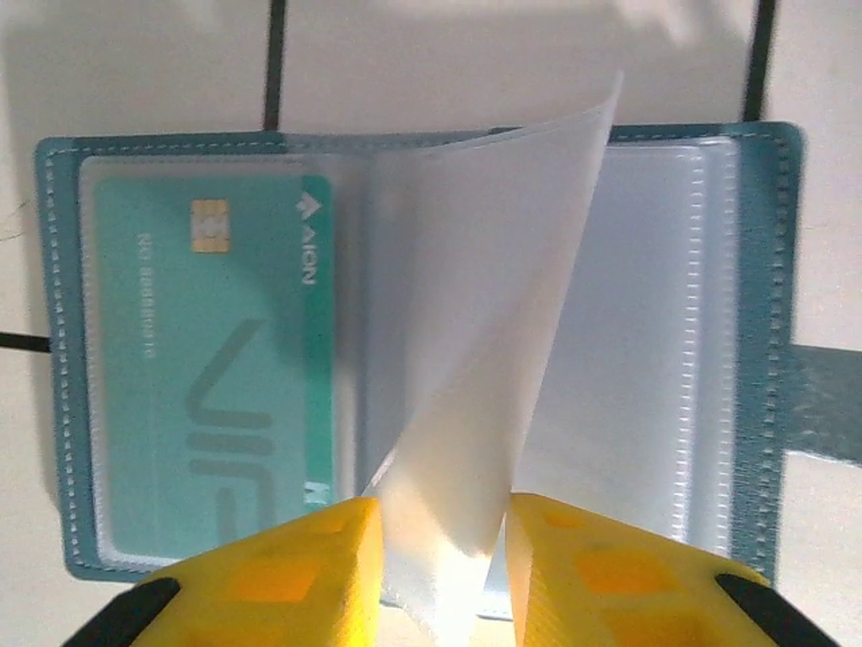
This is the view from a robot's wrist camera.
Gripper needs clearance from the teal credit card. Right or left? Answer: right
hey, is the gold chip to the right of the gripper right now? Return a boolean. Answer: false
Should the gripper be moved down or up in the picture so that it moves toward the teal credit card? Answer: up
